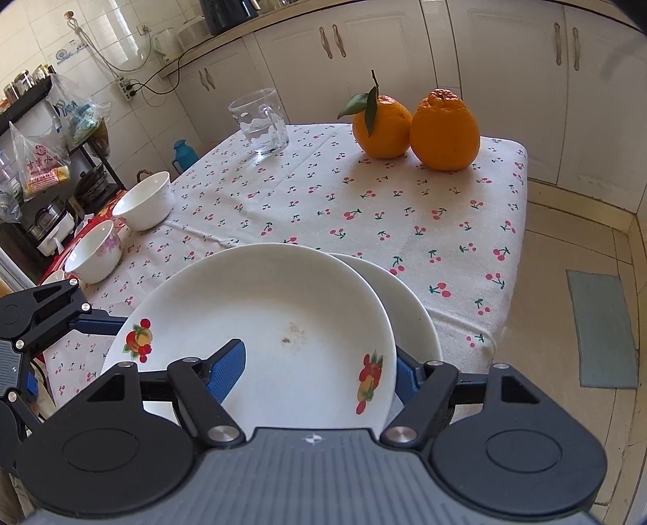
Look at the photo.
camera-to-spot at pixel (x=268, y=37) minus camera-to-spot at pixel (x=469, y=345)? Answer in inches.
31.2 inches
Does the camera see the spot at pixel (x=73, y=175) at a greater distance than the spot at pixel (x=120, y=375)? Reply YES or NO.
YES
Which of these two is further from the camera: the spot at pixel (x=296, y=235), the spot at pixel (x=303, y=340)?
the spot at pixel (x=296, y=235)
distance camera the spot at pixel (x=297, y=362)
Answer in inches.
6.3 inches
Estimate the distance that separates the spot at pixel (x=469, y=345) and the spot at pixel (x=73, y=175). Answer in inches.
74.1 inches
